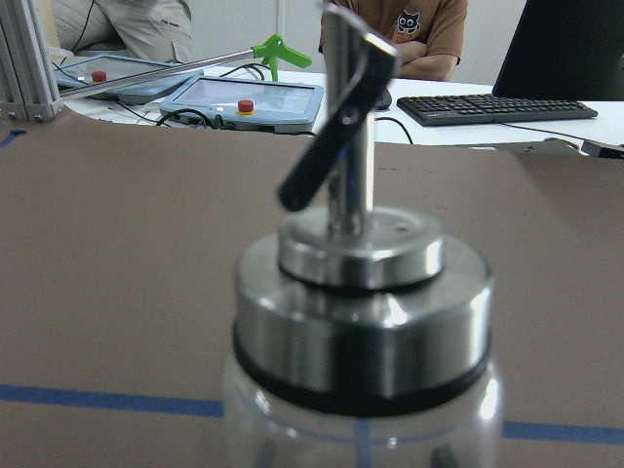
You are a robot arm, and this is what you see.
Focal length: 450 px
The direct distance between the surface at <389, 75> and the surface at <377, 366> works out to 5.1 inches.
The surface at <246, 454> lies at a distance from the surface at <17, 136> of about 19.1 inches.
In this photo, of the surface at <79, 46> and the surface at <389, 75>, the more distant one is the surface at <79, 46>.
The depth offset of the surface at <203, 336> relative to the surface at <246, 454> is 2.6 inches.
In camera coordinates, the surface at <377, 366> has a depth of 8.0 inches.
